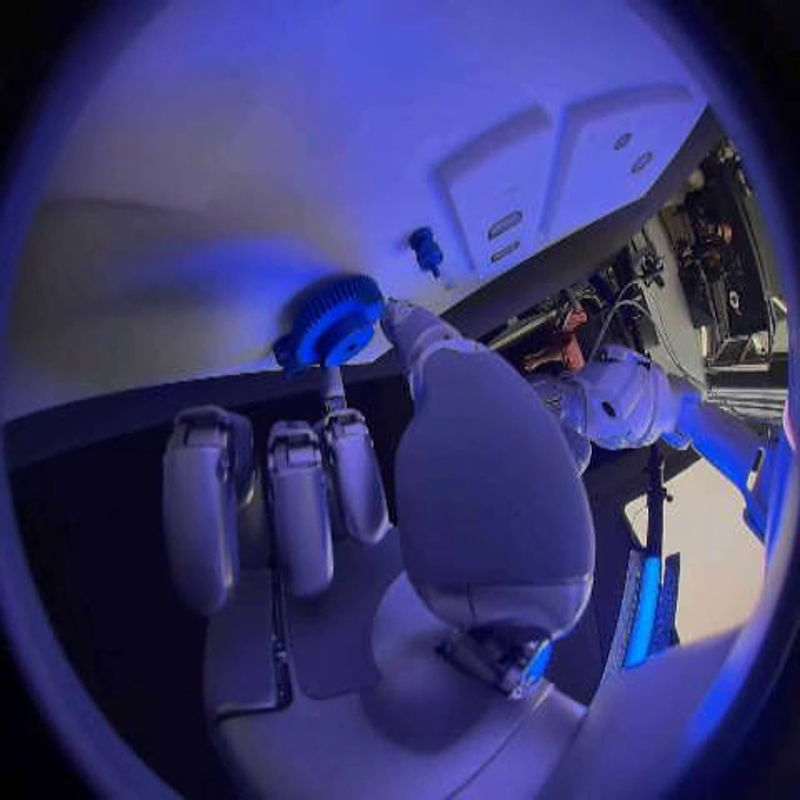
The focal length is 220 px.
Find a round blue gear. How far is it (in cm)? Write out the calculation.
Location: (337, 324)
Opposite edges: (289, 370), (375, 284)
Apparent span = sqrt((375 - 289)^2 + (370 - 284)^2) = 122 px
Real span: about 7.2 cm
Distance from the camera = focal length * real span / apparent span = 220 * 7.2 / 122 = 13.0 cm
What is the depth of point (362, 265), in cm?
11.1
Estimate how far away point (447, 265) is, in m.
0.152
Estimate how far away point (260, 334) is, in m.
0.118
